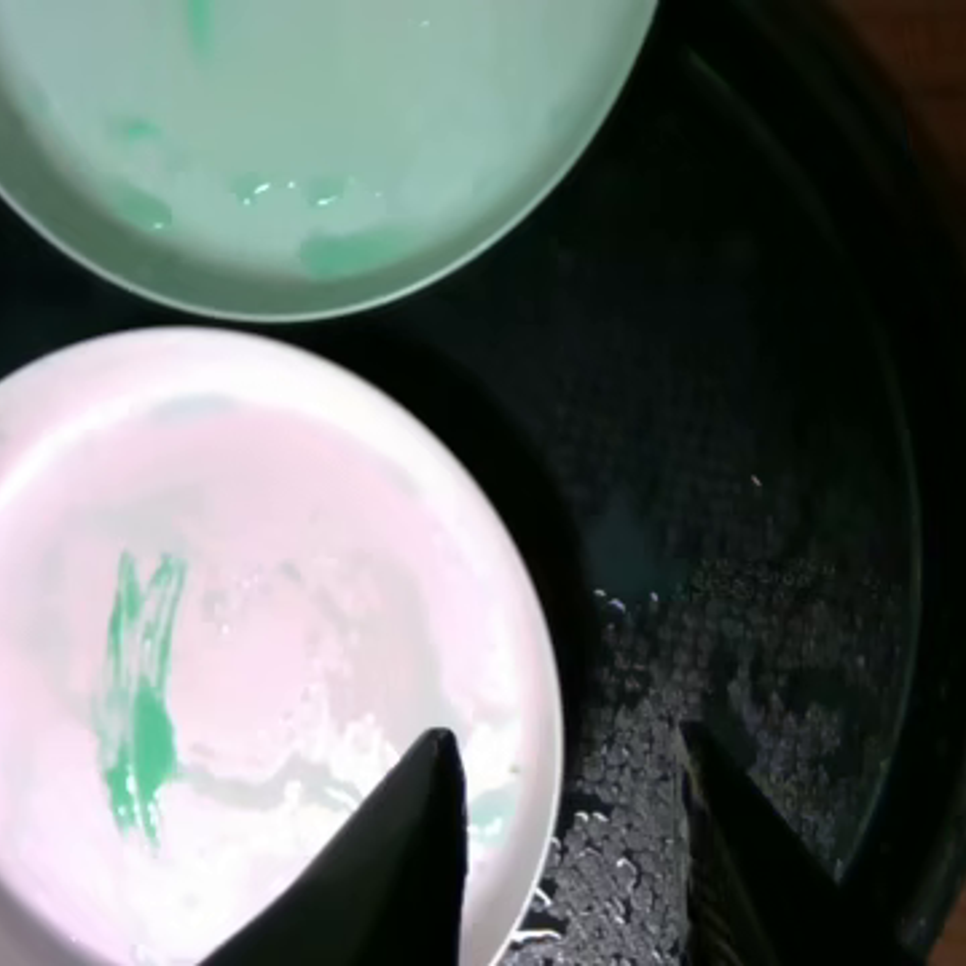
what's the in-plane offset to the black tray near 699,371 from the tool tip's line
Answer in a sentence.
Answer: Aligning the claw with the black tray near 699,371 in the gripper's frame takes 3.4 cm to the right and 1.0 cm up.
Is the smeared plate near 197,591 leftward or rightward of the gripper? Answer in a sentence.
Answer: Relative to the gripper, the smeared plate near 197,591 is on the left.
The smeared plate near 197,591: how far in front of the fingers, along the direction the hand points? Answer in a sentence.
Answer: Along where the gripper points, the separation between its tips and the smeared plate near 197,591 is 11.7 cm.
Report the distance the black tray near 699,371 lies ahead of the fingertips along the gripper's heading. Answer in a sentence.
Answer: Counting only the direction the gripper points, the black tray near 699,371 is ahead of the jaw tips by 12.2 cm.
